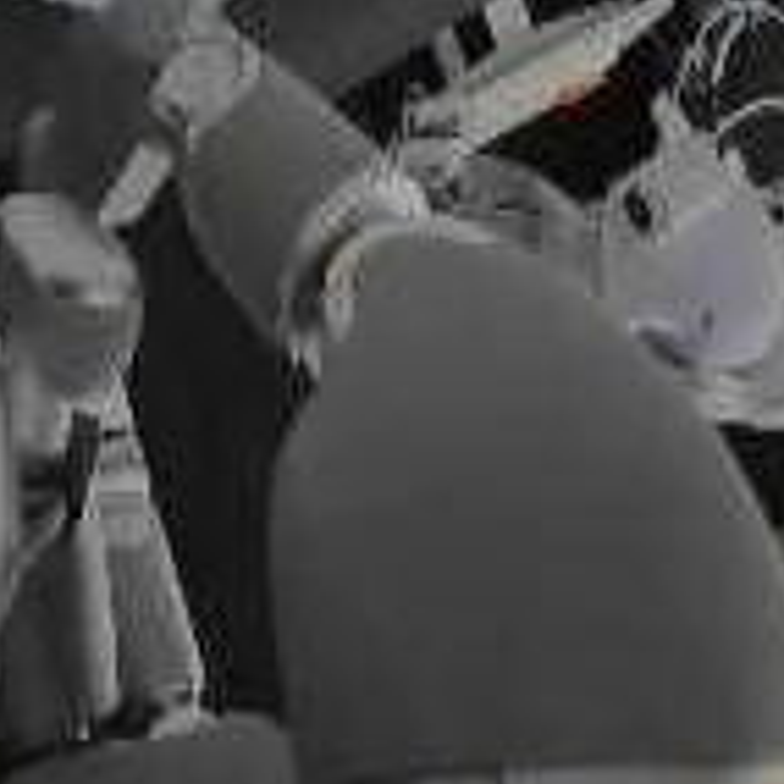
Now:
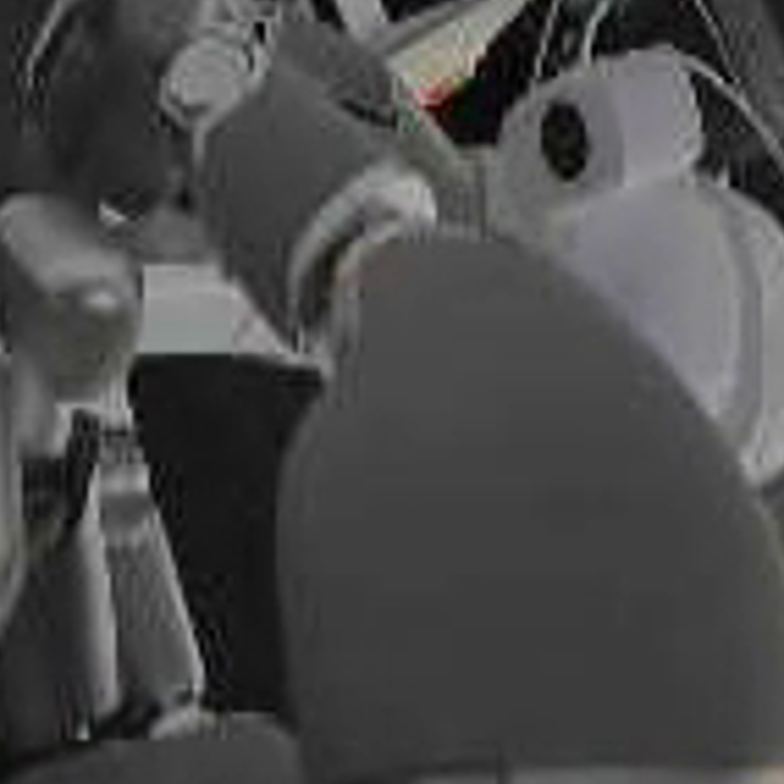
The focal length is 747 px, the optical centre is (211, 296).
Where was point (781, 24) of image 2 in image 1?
out of view
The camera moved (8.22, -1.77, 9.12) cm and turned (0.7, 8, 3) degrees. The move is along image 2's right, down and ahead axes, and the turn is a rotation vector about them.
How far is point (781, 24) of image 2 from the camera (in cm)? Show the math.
In image 1: out of view, so can't triangulate
Depth by eye ~ 91.8 cm
